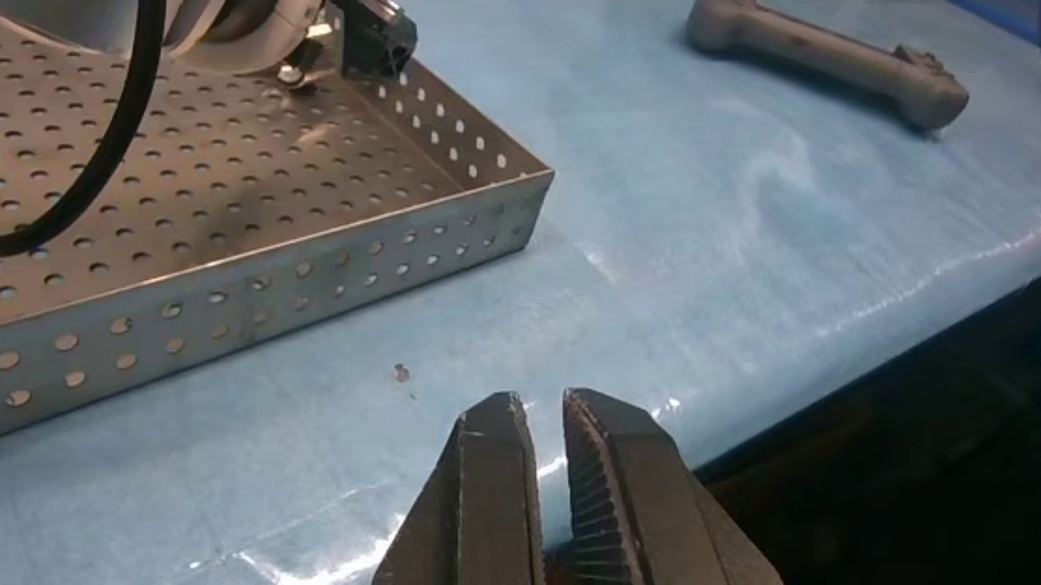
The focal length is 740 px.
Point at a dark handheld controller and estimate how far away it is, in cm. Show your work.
Location: (727, 19)
Edge pixels: (694, 8), (965, 105)
Apparent size = √((965 - 694)² + (105 - 8)²) = 288 px
Physical size ≈ 21.3 cm
Distance = focal length × physical size / apparent size = 740 × 21.3 / 288 = 54.7 cm
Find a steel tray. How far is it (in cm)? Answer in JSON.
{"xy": [264, 210], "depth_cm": 30.6}
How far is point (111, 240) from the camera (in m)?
0.272
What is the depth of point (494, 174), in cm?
33.1
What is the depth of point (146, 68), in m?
0.178
